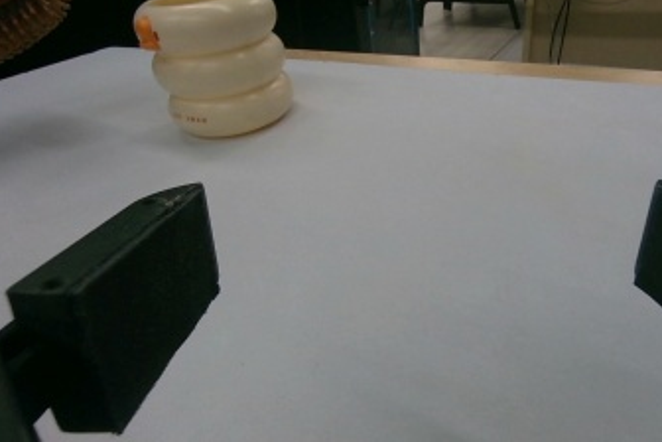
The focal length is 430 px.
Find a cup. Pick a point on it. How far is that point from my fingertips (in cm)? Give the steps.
Where the fingertips would meet: at (428, 238), depth ~ 11.2 cm
Cup: at (215, 62), depth ~ 30.9 cm
Ahead = object depth - fingertip depth = 30.9 - 11.2 = 19.7 cm
Right of the fingertips ~ -13.9 cm
Down from the fingertips ~ -11.3 cm
Distance = sqrt(ahead**2 + right**2 + down**2) = sqrt(19.7**2 + (-13.9)**2 + (-11.3)**2) = 26.6 cm
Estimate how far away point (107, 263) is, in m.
0.061
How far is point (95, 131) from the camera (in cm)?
38.8
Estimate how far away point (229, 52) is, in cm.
31.2
